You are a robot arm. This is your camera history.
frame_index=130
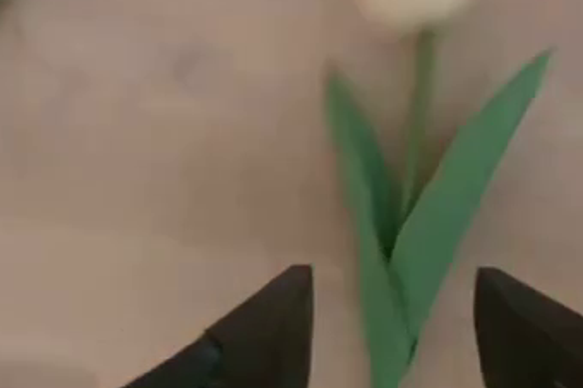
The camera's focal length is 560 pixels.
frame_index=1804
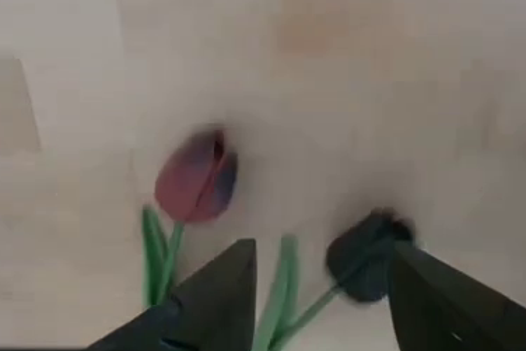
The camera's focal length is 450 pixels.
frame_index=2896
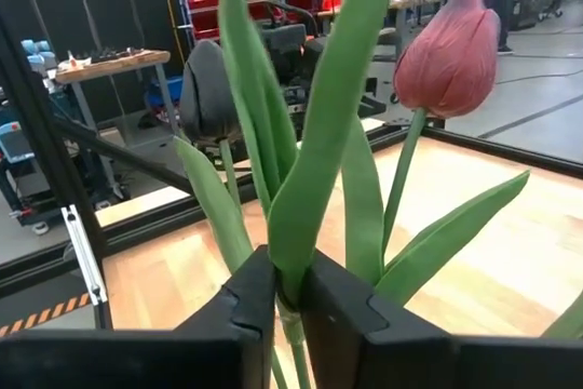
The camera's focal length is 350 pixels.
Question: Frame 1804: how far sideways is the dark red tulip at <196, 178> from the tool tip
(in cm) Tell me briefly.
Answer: Something like 5 cm to the left.

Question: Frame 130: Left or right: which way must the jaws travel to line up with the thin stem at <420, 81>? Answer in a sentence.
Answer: The answer is right.

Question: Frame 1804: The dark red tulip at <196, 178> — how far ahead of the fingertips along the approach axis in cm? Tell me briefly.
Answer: The dark red tulip at <196, 178>: 8 cm.

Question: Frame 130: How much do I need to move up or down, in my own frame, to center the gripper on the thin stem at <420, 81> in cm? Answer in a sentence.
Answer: Offset is 3 cm up.

